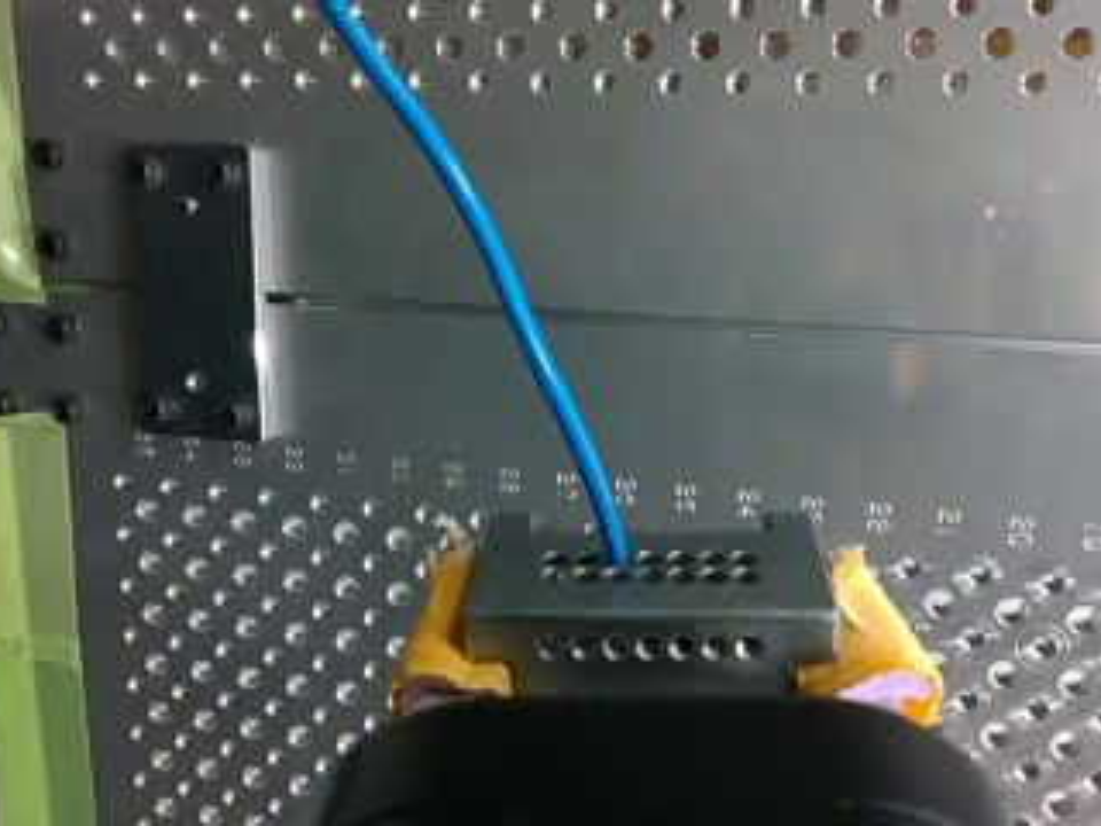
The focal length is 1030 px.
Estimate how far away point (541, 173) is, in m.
0.320
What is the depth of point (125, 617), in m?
0.394
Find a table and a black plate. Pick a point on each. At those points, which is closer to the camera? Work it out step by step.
Table: at (996, 428), depth ~ 30.1 cm
Black plate: at (190, 294), depth ~ 35.5 cm
Comparison: 30.1 < 35.5
Closer: table
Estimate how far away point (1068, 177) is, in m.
0.283
